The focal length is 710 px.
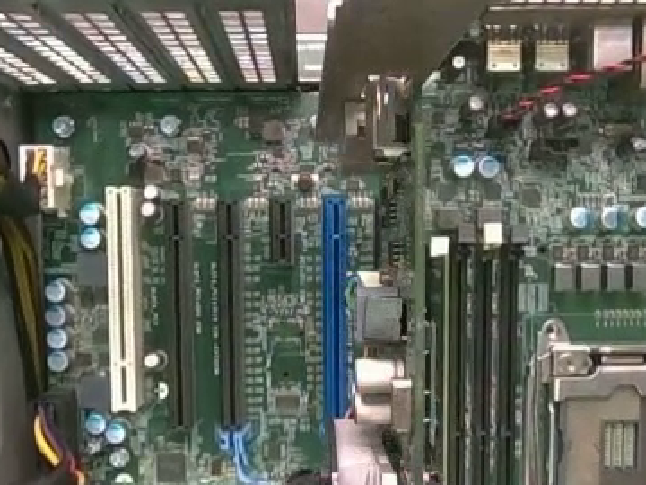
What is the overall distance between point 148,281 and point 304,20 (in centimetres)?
12.8

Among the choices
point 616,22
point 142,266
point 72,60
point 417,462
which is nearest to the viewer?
point 417,462

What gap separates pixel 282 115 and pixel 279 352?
9.3 centimetres

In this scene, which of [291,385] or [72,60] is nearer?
[72,60]

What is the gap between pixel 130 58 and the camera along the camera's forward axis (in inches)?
9.12

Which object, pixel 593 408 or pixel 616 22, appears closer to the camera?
pixel 616 22

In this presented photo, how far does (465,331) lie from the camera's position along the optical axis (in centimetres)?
27.9

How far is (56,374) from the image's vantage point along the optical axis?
277 mm

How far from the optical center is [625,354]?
27.9 centimetres

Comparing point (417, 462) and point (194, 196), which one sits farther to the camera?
point (194, 196)

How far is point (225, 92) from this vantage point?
0.921 feet

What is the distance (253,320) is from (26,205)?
0.316 ft

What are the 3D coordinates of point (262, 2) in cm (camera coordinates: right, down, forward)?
(-1.5, -6.0, 18.3)

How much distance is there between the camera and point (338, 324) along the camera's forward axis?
0.278 metres

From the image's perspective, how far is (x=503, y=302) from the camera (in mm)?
279

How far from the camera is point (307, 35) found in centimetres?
21.1

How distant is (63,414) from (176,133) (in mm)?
116

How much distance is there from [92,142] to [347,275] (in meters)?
0.113

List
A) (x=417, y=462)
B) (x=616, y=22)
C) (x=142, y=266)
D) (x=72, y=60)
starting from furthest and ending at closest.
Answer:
(x=142, y=266) > (x=616, y=22) > (x=72, y=60) > (x=417, y=462)

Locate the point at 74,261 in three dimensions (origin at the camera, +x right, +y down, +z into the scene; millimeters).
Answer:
(-98, 8, 278)

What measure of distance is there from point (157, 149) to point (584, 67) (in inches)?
6.48

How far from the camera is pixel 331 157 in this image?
0.921ft

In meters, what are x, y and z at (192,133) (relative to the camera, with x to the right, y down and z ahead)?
(-0.051, -0.042, 0.280)
